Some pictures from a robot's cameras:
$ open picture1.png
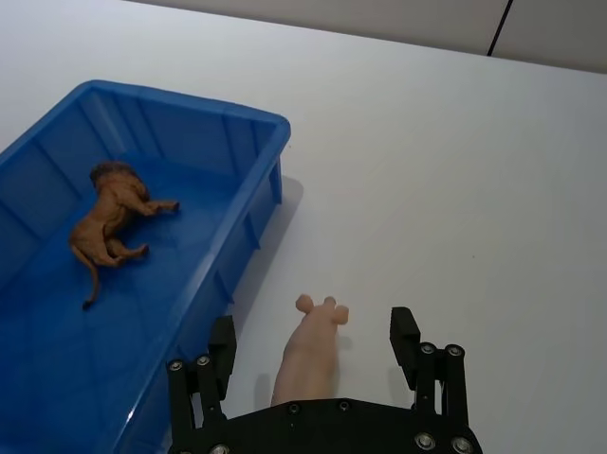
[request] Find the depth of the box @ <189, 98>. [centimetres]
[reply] 28.4
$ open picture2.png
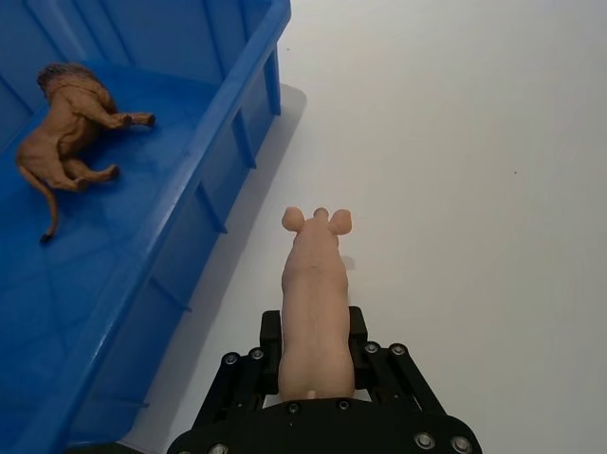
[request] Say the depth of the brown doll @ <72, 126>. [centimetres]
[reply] 21.5
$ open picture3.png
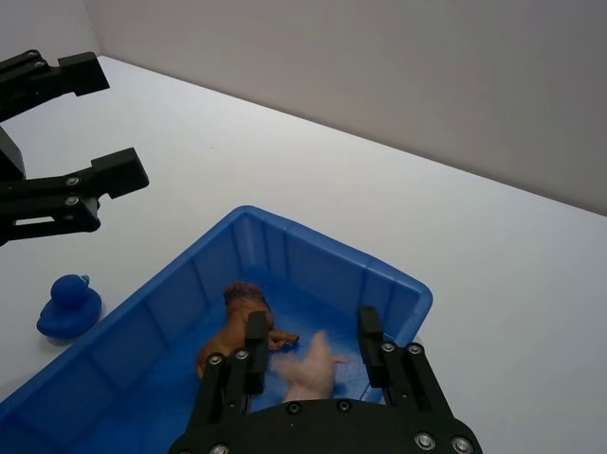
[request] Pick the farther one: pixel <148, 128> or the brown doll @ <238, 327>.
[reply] pixel <148, 128>
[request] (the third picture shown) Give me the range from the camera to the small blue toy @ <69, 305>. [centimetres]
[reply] 30.6
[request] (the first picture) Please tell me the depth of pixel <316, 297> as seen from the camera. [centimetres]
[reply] 26.5
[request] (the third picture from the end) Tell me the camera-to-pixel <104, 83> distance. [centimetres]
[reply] 29.3
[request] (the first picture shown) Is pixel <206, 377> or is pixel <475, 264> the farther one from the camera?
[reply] pixel <475, 264>
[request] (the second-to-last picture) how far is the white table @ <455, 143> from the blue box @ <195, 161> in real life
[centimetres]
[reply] 17.3
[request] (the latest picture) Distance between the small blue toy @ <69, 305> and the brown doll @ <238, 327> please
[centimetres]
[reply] 14.6
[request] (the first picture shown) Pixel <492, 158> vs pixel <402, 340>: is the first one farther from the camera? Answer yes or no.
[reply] yes
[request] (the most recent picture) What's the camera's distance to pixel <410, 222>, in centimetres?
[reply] 40.9
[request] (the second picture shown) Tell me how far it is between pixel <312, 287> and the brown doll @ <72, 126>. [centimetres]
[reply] 17.2
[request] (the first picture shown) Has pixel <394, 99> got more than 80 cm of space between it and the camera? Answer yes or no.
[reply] no
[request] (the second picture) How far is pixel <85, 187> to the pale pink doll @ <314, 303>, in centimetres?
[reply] 14.8
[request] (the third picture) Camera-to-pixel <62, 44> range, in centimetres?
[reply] 70.5
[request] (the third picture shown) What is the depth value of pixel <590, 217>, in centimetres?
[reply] 40.5
